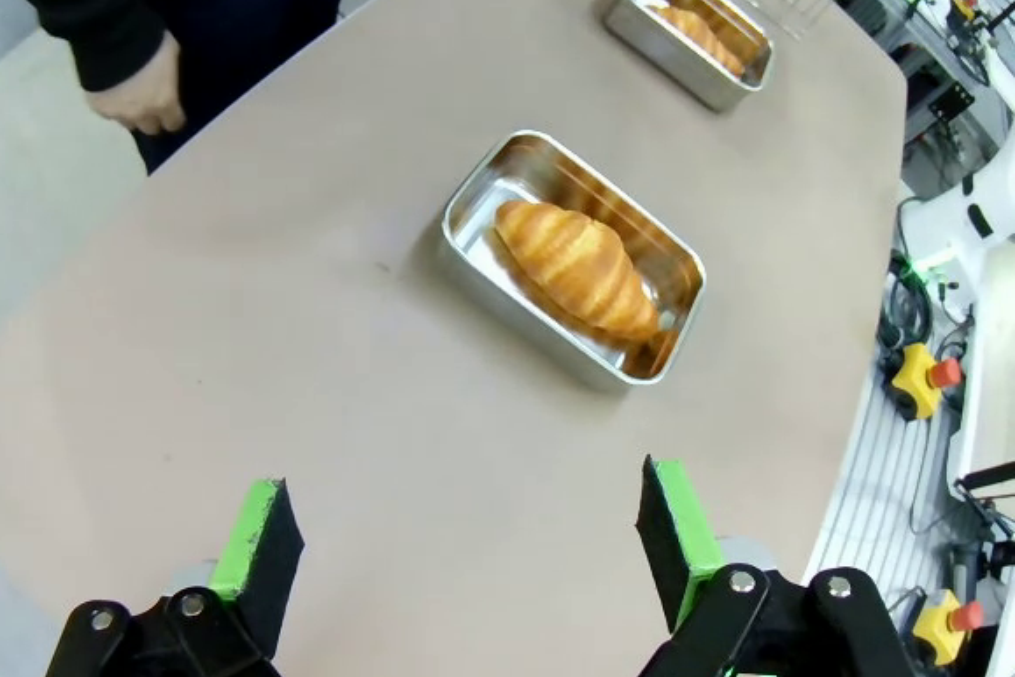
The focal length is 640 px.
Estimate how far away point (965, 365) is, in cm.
79.5
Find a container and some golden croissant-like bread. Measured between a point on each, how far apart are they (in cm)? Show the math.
Container: pixel (530, 167), depth ≈ 46.6 cm
Golden croissant-like bread: pixel (572, 255), depth ≈ 43.8 cm
Offset across the image ≈ 7.2 cm
Depth offset = 46.6 - 43.8 = 2.8 cm
Straight-line distance = sqrt(offset across the image^2 + depth offset^2) = sqrt(7.2^2 + 2.8^2) = 7.7 cm
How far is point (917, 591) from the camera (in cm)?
61.0
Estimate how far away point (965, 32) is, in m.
1.357
